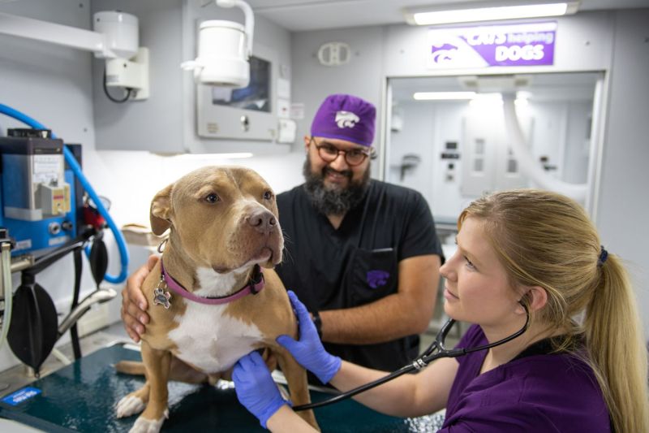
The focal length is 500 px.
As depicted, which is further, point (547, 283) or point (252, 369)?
point (252, 369)

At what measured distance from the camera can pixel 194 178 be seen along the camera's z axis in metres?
0.98

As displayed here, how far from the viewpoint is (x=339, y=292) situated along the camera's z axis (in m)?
1.67

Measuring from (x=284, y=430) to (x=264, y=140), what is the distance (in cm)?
161

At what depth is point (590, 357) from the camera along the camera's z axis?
0.93 metres

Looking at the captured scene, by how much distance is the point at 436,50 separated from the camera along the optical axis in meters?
2.38

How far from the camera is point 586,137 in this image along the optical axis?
21.0 feet

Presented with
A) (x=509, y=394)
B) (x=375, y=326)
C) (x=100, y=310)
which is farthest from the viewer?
(x=100, y=310)

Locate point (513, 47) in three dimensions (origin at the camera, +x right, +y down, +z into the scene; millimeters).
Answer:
(851, -761, 2246)

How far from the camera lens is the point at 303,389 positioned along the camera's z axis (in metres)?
1.18

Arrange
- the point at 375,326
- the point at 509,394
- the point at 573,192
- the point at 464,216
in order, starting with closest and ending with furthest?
the point at 509,394 → the point at 464,216 → the point at 375,326 → the point at 573,192

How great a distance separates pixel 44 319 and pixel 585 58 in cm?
236

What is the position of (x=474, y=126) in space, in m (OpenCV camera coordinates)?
(1.90, -1.14, 6.32)

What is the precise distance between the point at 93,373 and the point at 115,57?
42.6 inches

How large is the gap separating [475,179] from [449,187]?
506 mm

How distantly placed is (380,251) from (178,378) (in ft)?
2.35

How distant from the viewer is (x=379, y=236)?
1668mm

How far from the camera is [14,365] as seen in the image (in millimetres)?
1698

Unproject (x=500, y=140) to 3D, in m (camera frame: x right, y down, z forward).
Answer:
(2.14, -0.92, 6.07)

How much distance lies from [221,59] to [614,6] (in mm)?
1642

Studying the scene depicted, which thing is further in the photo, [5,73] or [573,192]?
[573,192]

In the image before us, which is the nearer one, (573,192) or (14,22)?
(14,22)

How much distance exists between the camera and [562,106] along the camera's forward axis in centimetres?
635
